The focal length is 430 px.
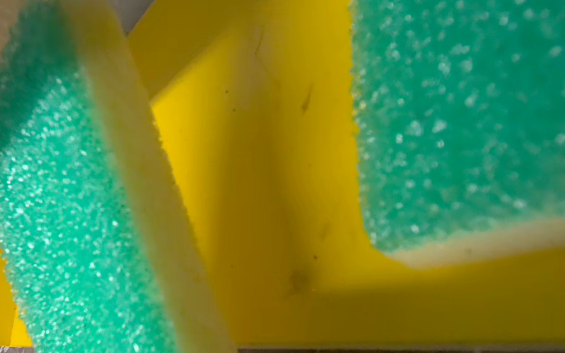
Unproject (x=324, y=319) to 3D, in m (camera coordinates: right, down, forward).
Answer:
(0.010, 0.036, 0.116)

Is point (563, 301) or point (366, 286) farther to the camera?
point (366, 286)

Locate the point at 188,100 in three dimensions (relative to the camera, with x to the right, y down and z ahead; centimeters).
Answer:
(-4.6, -3.3, 20.3)

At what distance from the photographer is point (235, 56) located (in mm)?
183

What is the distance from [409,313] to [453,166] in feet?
0.110

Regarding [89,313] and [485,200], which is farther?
[89,313]

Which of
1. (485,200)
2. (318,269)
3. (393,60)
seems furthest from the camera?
(318,269)

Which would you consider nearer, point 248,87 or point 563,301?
point 563,301

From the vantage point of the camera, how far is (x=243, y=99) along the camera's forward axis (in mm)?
170

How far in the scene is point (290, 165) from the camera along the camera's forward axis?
0.142m

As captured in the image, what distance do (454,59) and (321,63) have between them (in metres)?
0.057

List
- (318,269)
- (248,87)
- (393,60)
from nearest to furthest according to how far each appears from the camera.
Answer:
1. (393,60)
2. (318,269)
3. (248,87)

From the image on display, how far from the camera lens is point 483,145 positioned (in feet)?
0.275

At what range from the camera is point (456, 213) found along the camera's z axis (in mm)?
83

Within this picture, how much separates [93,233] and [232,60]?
0.104 metres

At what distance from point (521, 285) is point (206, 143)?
12.4 cm

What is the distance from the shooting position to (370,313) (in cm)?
10.7

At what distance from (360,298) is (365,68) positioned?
0.167 ft

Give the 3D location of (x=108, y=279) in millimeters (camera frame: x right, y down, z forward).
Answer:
(-42, 23, 96)

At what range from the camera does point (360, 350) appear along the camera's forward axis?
0.119 m

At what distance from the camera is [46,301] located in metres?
0.115

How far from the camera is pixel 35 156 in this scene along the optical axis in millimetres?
110

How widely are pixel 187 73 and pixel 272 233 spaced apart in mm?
107
